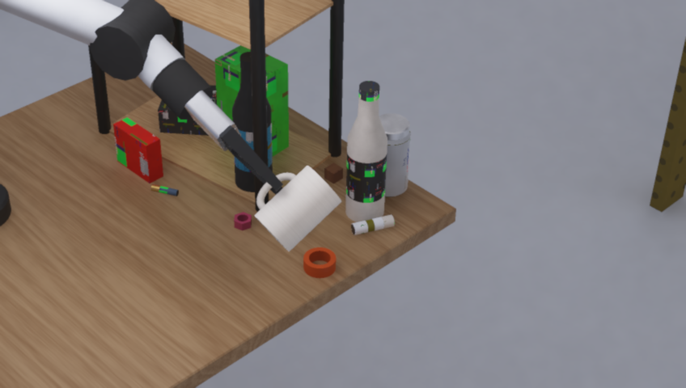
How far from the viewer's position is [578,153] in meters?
3.566

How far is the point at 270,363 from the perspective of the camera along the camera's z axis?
2.880 m

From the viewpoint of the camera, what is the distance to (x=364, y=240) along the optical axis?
1879 millimetres

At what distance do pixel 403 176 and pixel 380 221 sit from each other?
0.096 meters

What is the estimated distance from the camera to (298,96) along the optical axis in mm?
3777

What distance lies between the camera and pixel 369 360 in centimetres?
289.4

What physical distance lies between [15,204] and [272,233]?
1.770 feet

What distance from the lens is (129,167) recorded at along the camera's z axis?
6.580 ft

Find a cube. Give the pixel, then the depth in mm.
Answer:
(333, 173), 1978 mm

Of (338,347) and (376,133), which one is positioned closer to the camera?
(376,133)

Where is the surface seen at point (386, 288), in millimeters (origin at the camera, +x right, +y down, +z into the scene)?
(108, 237, 3092)

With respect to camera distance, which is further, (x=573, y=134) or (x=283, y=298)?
(x=573, y=134)

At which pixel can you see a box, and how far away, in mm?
(138, 149), 1958 mm

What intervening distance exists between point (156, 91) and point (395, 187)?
0.460m

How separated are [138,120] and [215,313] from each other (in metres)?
0.498

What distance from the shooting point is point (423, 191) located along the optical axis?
6.495ft

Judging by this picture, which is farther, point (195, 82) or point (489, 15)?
point (489, 15)

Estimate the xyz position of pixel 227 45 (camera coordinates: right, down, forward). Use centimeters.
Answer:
(-37.2, -47.9, 400.7)

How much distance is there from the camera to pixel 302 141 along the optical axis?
81.66 inches
